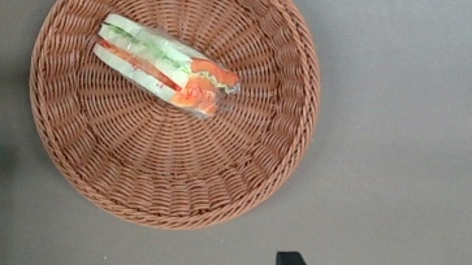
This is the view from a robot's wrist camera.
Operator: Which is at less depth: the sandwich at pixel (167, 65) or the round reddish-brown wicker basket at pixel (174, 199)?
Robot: sandwich
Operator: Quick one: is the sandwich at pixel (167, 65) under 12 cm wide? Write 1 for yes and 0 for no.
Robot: 1
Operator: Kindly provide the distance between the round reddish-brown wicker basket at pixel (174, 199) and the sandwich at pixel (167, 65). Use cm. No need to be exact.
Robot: 18
